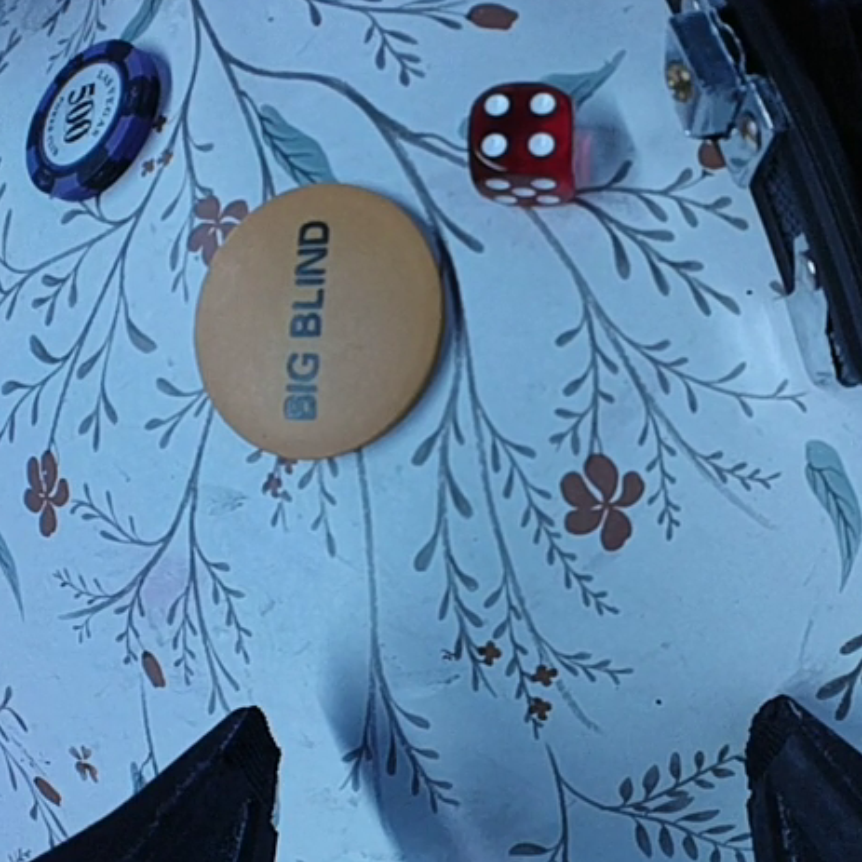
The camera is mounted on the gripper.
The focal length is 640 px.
how much up/down does the arm need to go, in the gripper frame, to face the disc at pixel (97, 110) straight on
A) up by 0.102 meters B) down by 0.102 meters
A) up by 0.102 meters
Describe the move, relative to the hand, that would put the fingertips at the red die.
A) right by 0.002 meters, down by 0.089 meters, forward by 0.034 meters B) right by 0.002 meters, up by 0.089 meters, forward by 0.034 meters
B) right by 0.002 meters, up by 0.089 meters, forward by 0.034 meters
How far to the left or right of where the gripper is pointing is the disc at pixel (97, 110)?
A) left by 0.092 meters B) right by 0.092 meters
A) left by 0.092 meters
find the forward offset of the disc at pixel (97, 110) from the fingertips along the gripper's pointing direction
A) 0.144 meters B) 0.068 meters C) 0.032 meters
B) 0.068 meters
